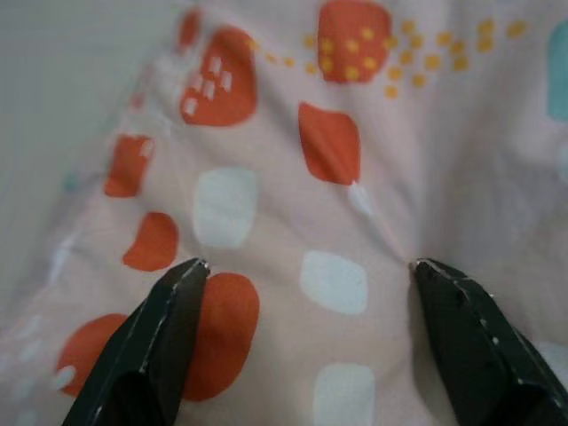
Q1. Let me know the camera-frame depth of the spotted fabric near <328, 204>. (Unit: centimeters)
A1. ~11.1 centimetres

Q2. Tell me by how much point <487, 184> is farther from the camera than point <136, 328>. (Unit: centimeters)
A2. ~2.5 centimetres

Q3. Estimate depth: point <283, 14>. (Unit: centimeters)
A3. ~12.5 centimetres

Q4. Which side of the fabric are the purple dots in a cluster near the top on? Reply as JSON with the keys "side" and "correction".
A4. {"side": "top, from the middle towards the right", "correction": "The small clustered dots are yellow, not purple."}

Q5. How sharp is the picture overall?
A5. Soft and somewhat blurry

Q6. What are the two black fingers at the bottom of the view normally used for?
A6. They are used to grip and pick up objects.

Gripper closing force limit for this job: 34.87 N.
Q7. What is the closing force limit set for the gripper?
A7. 34.87 N

